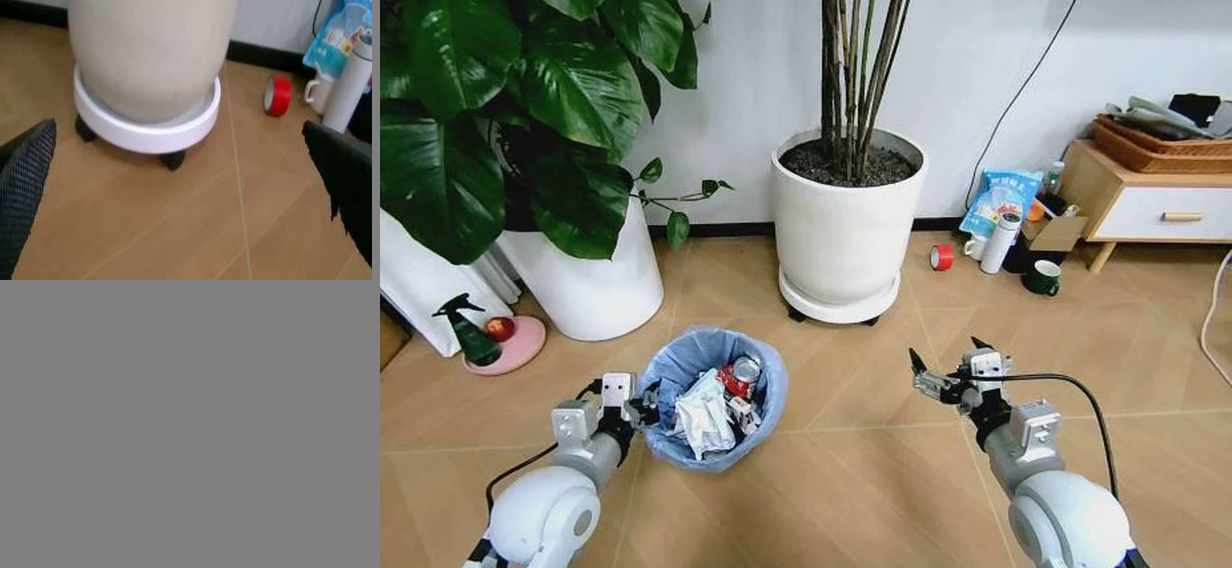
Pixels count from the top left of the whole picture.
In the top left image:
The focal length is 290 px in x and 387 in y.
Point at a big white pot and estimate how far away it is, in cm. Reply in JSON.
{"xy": [146, 4], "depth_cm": 50.3}
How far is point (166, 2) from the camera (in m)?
0.501
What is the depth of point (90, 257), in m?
0.563
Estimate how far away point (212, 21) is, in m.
0.551
